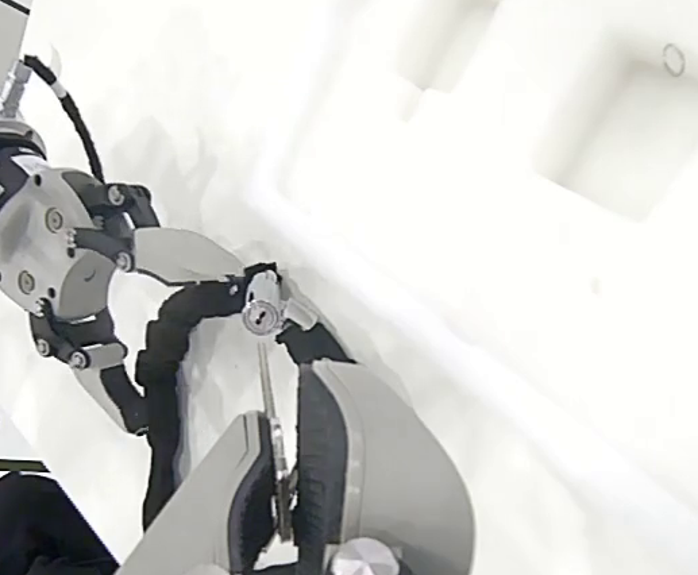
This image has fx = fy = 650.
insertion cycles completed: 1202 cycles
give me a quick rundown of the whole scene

Two robot grippers are working over a bright white surface around a thick black cable with a silver lock cylinder on it. The near gripper pinches a thin metal piece, while the other one reaches in from the left. A white molded part with recesses fills the right side.

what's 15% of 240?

It's 36

Would point (x=600, y=285) be more than 0.4 m from the camera in this shot?

No.

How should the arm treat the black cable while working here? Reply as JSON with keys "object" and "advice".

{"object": "black cable", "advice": "Keep it steady with the other gripper and avoid pulling or kinking it."}

Measure the straight-line distance from point (x=371, y=189) to the lock located at (x=263, y=307).

0.087 m.

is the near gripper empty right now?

No, it has a thin metal piece pinched between its jaws.

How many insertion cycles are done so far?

1202 insertion cycles have been completed.

